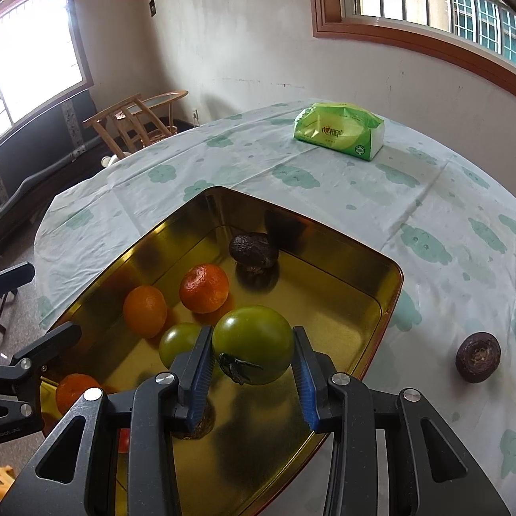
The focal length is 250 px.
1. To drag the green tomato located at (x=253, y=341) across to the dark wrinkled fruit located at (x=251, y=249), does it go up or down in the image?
up
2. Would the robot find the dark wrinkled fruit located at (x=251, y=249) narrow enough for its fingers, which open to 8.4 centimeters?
Yep
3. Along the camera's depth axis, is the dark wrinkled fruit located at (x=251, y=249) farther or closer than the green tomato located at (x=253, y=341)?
farther
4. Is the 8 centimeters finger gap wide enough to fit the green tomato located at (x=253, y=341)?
Yep
